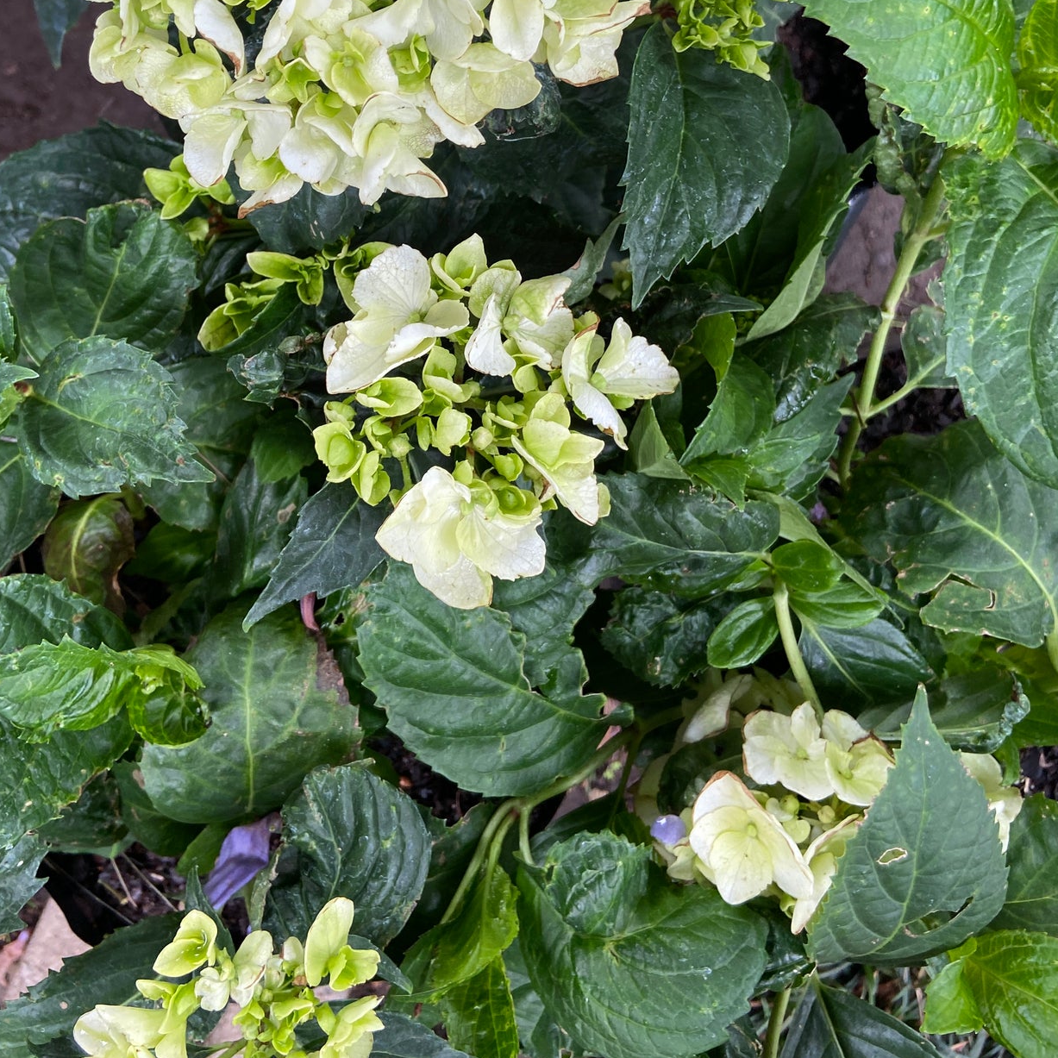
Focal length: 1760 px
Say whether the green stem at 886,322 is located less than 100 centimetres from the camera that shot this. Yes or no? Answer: Yes
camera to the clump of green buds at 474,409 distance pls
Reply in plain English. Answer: It's 48.2 centimetres away.
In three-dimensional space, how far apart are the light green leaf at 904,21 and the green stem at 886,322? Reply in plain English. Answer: Straight line: 16.7 centimetres.
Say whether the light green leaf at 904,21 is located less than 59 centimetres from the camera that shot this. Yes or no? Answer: Yes
